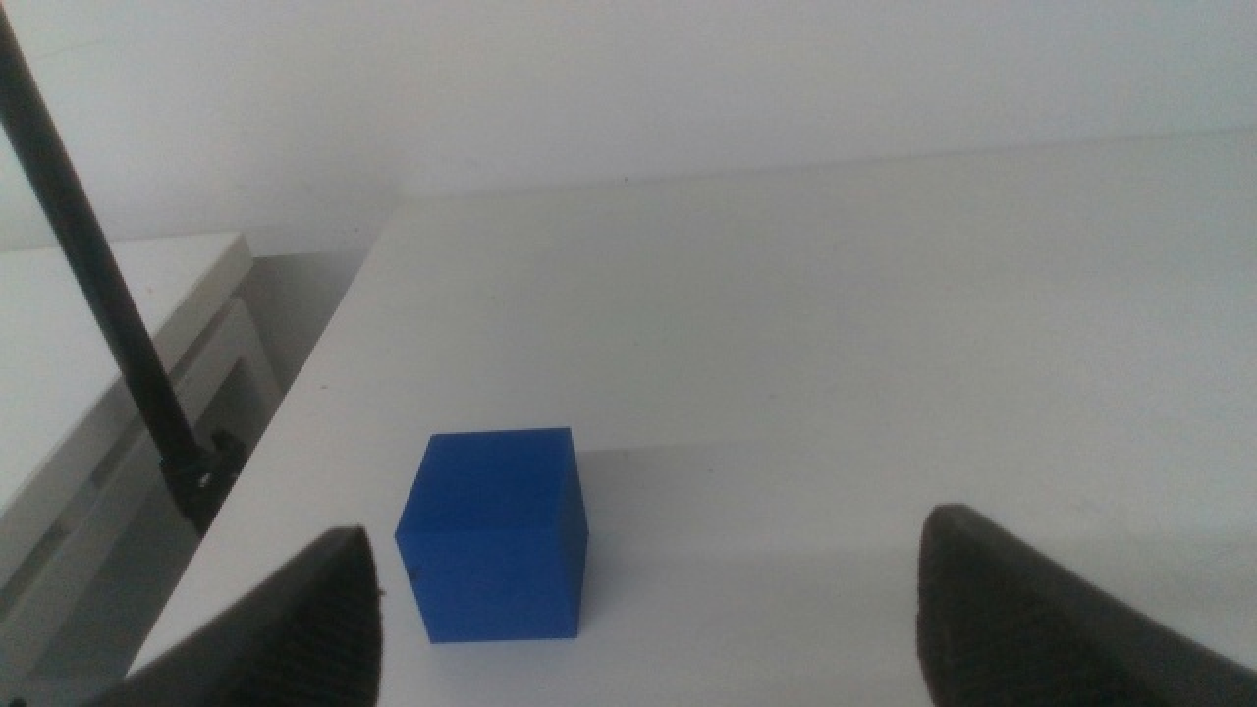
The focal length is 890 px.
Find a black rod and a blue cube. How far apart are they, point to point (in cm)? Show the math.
Black rod: pixel (24, 110), depth ≈ 36.0 cm
Blue cube: pixel (491, 529), depth ≈ 25.1 cm
Gap across the image ≈ 25.3 cm
Depth gap = 36.0 − 25.1 = 10.9 cm
Distance = √(gap across the image² + depth gap²) = √(25.3² + 10.9²) = 27.5 cm
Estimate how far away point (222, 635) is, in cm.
8.9
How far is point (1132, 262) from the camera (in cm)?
45.1
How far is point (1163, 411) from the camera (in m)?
0.350
